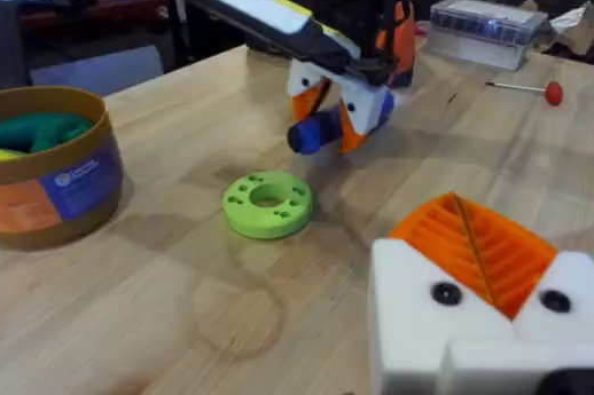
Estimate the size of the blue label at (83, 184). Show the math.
True span: about 6.6 cm
Edge pixels: (52, 201), (120, 166)
Span in the image = sqrt((120 - 52)^2 + (201 - 166)^2) = 76 px
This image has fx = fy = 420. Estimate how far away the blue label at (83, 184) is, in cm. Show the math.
Distance = focal length * true span / span in the image = 420 * 6.6 / 76 = 36.5 cm
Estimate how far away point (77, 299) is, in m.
0.332
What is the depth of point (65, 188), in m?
0.345
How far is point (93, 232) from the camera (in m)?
0.390
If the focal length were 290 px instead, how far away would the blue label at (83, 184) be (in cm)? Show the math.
Distance = focal length * true span / span in the image = 290 * 6.6 / 76 = 25.2 cm
